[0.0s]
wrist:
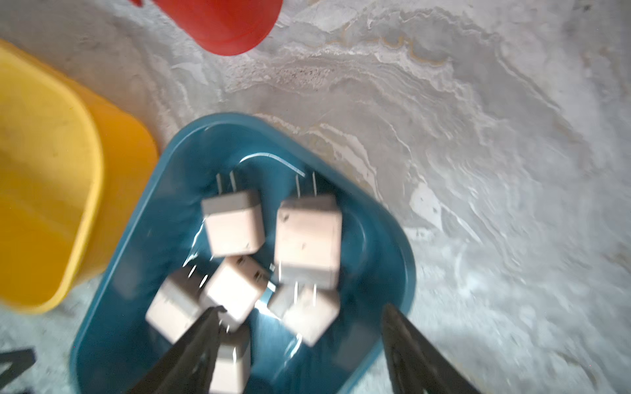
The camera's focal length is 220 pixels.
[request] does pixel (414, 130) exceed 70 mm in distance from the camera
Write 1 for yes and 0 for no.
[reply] 1
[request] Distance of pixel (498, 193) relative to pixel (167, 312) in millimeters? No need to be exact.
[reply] 269 mm
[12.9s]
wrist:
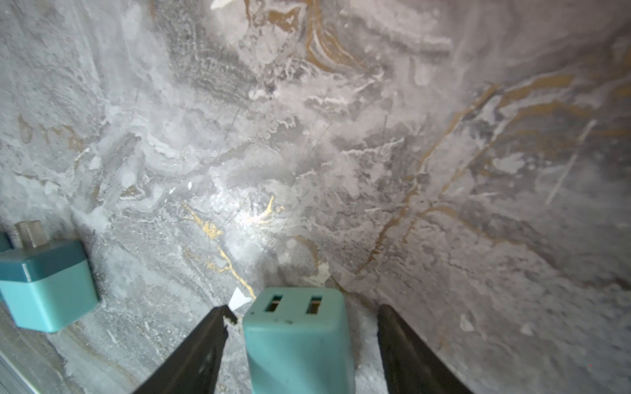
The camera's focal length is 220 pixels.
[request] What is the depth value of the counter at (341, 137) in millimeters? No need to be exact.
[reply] 88 mm
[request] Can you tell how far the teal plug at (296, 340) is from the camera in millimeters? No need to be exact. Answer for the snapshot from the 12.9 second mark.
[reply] 80 mm
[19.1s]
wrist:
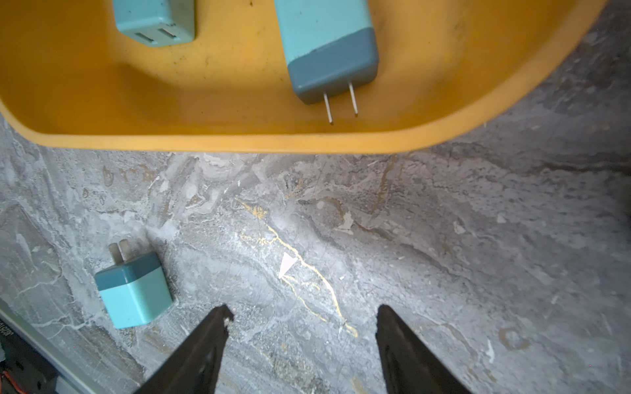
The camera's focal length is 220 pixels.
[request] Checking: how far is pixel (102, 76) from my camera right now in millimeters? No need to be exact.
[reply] 149 mm
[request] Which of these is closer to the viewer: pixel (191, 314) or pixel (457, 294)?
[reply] pixel (457, 294)
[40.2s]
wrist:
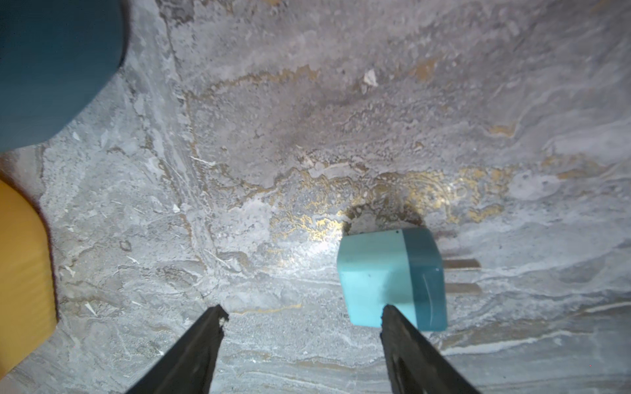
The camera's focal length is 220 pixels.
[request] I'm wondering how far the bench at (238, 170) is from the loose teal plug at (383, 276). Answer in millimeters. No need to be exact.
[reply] 93 mm
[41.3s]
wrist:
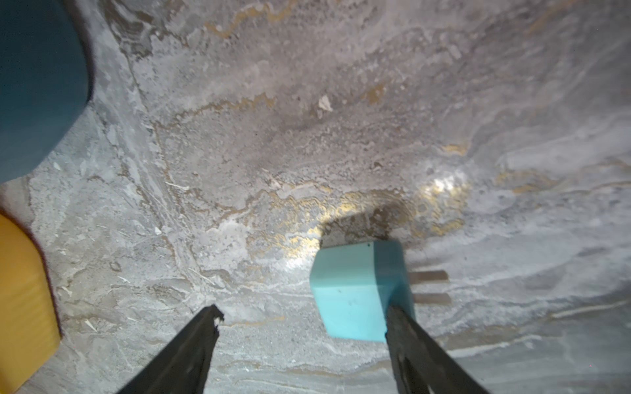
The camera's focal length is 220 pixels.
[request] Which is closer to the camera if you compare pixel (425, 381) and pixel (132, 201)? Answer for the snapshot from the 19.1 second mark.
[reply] pixel (425, 381)
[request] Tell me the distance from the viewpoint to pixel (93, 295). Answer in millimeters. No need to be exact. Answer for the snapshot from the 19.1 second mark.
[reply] 213 mm
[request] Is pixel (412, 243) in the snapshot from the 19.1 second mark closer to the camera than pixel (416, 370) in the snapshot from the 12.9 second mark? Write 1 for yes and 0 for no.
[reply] 0
